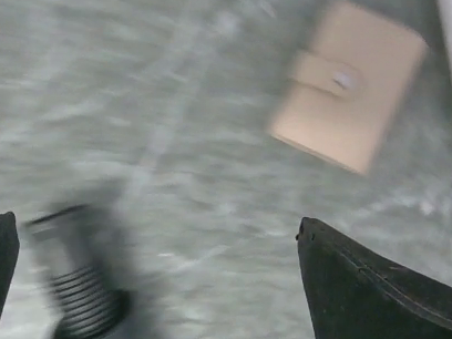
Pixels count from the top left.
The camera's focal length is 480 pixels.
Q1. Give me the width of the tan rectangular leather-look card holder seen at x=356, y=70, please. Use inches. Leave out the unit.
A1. 3.2

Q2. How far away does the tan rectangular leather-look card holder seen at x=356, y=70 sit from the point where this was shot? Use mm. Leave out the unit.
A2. 355

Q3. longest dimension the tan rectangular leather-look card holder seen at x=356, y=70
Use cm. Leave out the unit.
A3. 11.4

